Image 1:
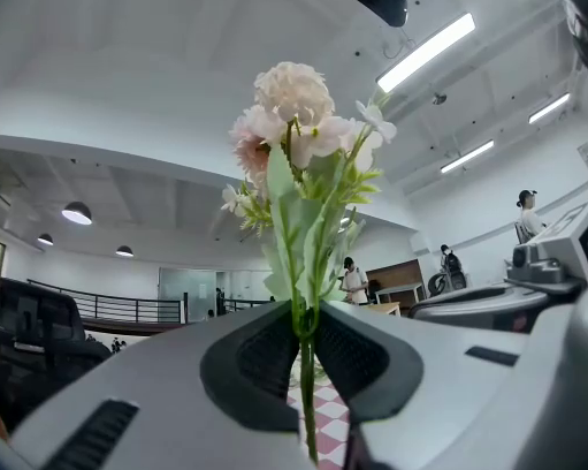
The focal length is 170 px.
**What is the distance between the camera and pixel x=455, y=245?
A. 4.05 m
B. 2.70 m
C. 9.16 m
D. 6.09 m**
A

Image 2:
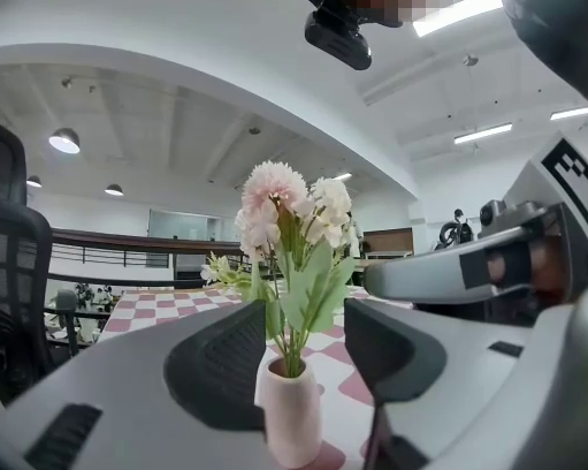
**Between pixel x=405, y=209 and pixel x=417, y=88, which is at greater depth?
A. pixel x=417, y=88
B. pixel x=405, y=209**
B

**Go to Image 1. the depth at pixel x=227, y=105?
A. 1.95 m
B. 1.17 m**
A

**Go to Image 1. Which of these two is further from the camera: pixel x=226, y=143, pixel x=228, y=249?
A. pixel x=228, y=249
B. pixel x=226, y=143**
A

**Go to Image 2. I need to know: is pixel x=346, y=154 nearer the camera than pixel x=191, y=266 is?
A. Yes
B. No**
A

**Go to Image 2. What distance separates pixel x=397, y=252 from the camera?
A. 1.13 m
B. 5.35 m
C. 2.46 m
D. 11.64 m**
B

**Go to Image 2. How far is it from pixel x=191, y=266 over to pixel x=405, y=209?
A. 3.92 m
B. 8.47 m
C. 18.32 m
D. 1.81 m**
B

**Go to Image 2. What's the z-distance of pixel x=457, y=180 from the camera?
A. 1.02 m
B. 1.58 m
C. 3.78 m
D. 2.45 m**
C

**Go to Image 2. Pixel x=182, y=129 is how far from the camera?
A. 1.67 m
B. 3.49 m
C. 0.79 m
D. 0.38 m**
B

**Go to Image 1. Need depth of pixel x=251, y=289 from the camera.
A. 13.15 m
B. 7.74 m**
B

